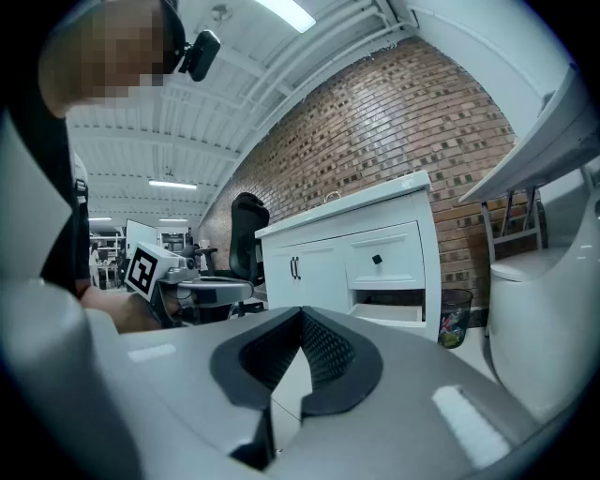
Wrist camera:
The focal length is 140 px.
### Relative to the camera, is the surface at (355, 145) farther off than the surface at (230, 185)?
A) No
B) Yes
A

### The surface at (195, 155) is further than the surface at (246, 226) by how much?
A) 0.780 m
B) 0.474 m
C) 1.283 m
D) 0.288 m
C

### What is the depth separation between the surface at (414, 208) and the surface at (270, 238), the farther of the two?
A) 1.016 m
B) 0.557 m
B

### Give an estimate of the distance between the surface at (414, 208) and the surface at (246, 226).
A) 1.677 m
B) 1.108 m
B

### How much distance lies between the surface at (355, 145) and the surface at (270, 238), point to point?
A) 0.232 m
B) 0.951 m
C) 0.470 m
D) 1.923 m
B

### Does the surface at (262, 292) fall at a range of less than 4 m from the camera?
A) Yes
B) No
A

